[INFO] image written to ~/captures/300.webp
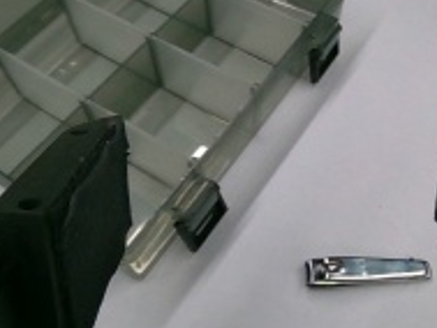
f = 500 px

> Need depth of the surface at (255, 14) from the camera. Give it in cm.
roughly 26.7 cm
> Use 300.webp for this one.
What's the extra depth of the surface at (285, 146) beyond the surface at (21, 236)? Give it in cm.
roughly 19.3 cm
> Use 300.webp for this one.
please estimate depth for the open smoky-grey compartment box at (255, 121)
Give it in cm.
roughly 25.4 cm
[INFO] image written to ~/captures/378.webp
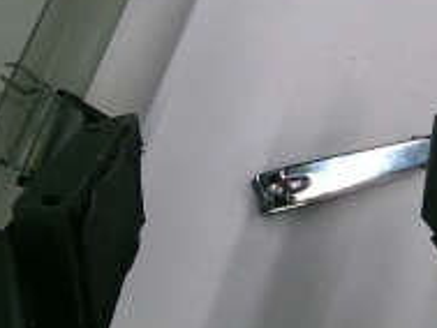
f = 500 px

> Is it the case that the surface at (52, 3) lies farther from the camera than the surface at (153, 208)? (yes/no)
no
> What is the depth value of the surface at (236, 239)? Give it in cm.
roughly 14.7 cm
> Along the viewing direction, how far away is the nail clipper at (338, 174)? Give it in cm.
roughly 14.1 cm
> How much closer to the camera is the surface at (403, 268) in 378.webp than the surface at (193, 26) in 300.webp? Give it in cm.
14.1 cm
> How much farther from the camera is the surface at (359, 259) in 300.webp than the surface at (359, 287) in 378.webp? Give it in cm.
8.3 cm
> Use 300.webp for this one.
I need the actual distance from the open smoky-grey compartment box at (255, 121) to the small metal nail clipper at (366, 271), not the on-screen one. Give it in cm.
roughly 9.1 cm
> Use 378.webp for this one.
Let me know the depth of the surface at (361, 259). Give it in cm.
roughly 14.2 cm
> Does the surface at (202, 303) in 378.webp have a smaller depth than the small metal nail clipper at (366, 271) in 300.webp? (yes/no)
yes
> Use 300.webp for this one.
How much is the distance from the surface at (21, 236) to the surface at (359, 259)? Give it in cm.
roughly 18.1 cm
